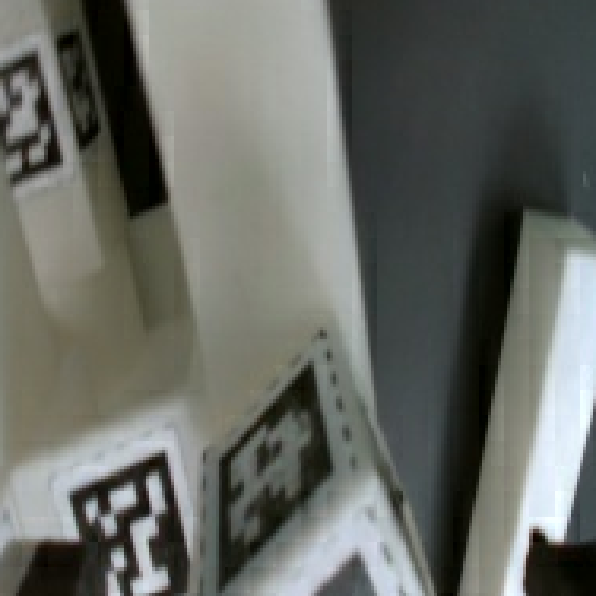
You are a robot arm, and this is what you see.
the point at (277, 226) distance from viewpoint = 8.3 cm
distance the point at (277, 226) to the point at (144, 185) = 10.9 cm
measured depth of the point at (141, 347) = 16.7 cm
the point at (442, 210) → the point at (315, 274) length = 12.0 cm
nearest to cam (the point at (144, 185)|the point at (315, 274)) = the point at (315, 274)
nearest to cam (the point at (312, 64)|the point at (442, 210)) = the point at (312, 64)
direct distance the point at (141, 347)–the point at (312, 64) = 10.8 cm
